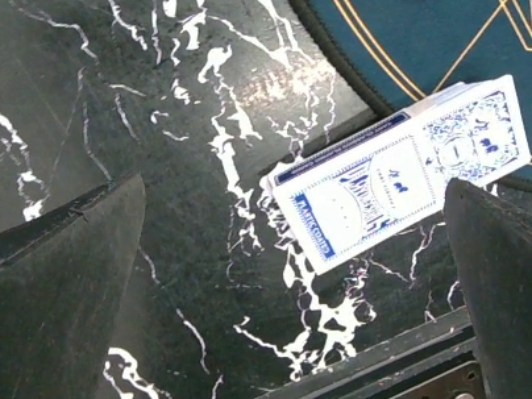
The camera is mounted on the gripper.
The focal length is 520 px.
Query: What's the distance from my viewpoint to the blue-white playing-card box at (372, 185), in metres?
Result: The estimated depth of the blue-white playing-card box at (372, 185) from the camera is 0.295 metres.
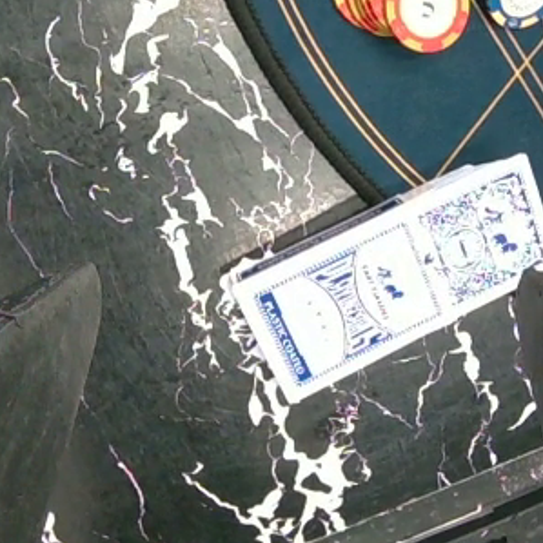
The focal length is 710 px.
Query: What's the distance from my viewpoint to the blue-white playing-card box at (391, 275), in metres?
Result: The estimated depth of the blue-white playing-card box at (391, 275) from the camera is 0.332 metres.
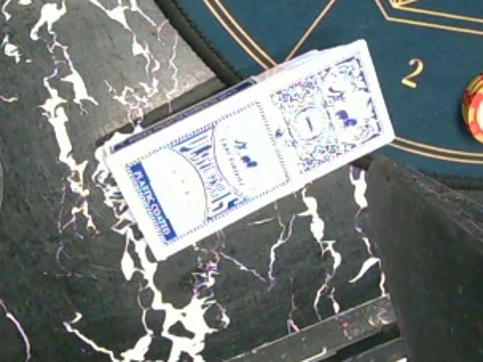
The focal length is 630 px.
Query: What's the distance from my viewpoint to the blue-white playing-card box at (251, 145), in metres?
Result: The estimated depth of the blue-white playing-card box at (251, 145) from the camera is 0.331 metres.
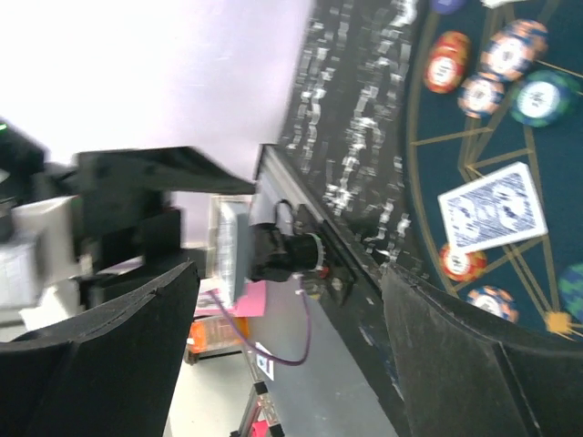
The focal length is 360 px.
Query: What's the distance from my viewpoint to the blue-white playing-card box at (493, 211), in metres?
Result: The estimated depth of the blue-white playing-card box at (493, 211) from the camera is 0.327 metres.
